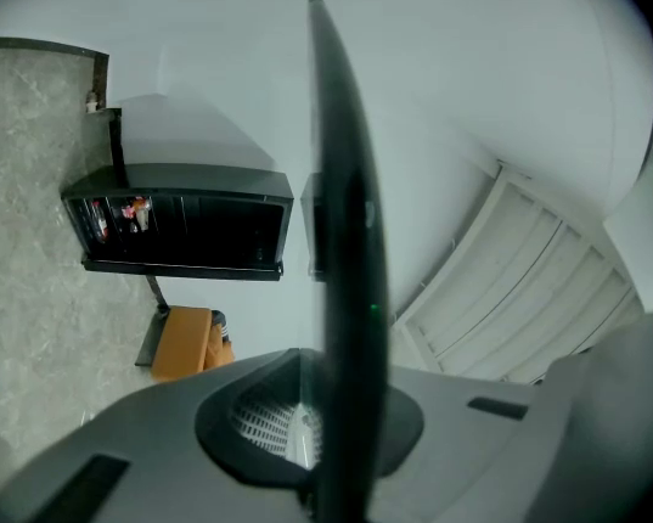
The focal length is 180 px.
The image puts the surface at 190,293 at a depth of 126.2 centimetres.
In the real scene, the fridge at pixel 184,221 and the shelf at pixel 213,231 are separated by 17.4 centimetres, point to point.
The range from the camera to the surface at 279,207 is 66.3 centimetres.
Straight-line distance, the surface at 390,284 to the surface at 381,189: 99.9 centimetres.
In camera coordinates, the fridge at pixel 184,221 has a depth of 79.7 centimetres.
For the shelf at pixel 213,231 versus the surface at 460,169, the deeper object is the surface at 460,169.
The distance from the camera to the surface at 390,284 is 178.8 centimetres.
